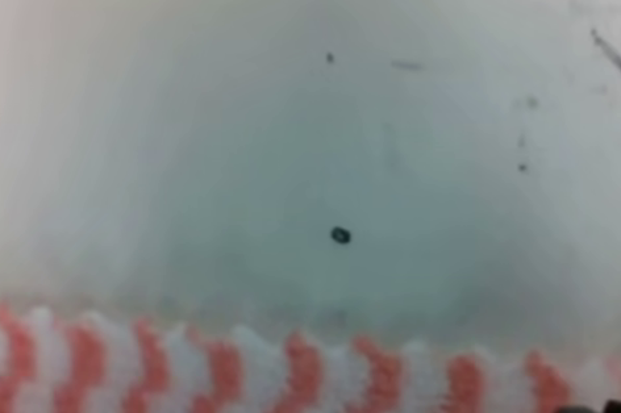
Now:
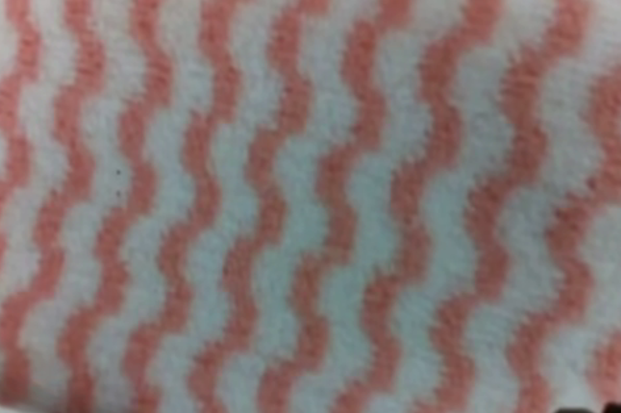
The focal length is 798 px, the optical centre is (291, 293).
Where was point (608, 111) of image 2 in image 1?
out of view
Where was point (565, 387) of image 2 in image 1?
out of view
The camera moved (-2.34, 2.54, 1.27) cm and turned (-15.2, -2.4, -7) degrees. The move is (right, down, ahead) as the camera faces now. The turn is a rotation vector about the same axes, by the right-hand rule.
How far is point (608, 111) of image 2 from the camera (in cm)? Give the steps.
In image 1: out of view, so can't triangulate
Estimated depth ≈ 13.8 cm
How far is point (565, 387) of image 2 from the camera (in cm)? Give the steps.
In image 1: out of view, so can't triangulate
Estimated depth ≈ 14.6 cm
